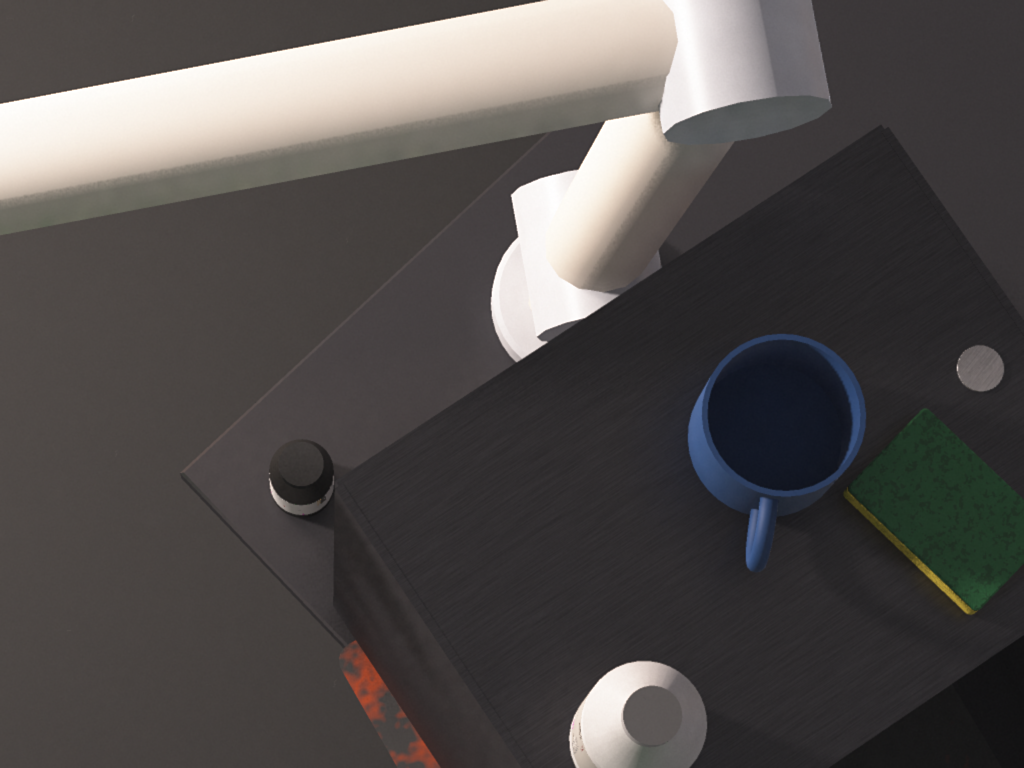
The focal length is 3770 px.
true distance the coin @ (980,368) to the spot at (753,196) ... 0.6 m
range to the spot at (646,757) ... 1.9 m
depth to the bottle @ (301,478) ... 2.5 m
